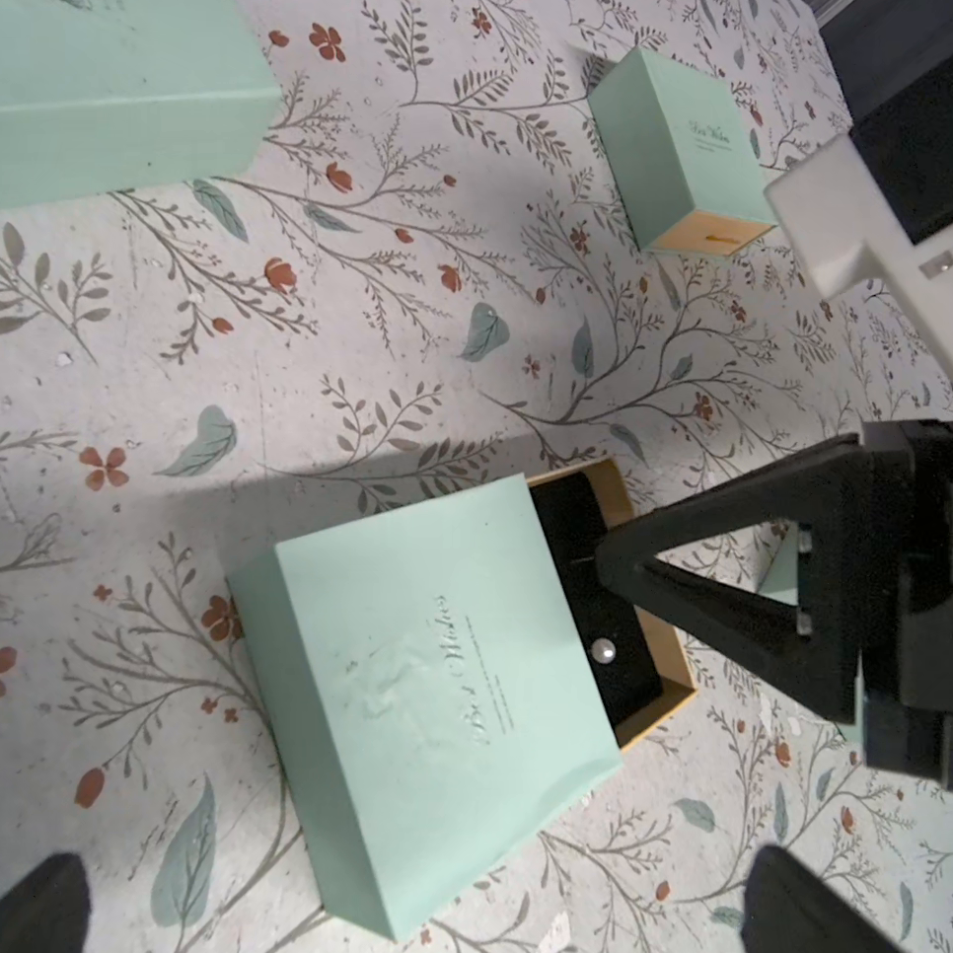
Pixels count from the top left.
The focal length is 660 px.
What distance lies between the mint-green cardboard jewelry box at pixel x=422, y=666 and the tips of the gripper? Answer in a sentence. The distance from the fingertips to the mint-green cardboard jewelry box at pixel x=422, y=666 is 8.0 centimetres.
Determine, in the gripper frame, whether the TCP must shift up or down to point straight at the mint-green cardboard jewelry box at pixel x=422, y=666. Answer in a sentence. In the tool frame, pointing straight at the mint-green cardboard jewelry box at pixel x=422, y=666 requires the gripper to move down.
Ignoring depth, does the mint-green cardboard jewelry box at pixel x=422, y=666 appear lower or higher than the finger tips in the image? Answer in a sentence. In the image, the mint-green cardboard jewelry box at pixel x=422, y=666 appears higher than the finger tips.
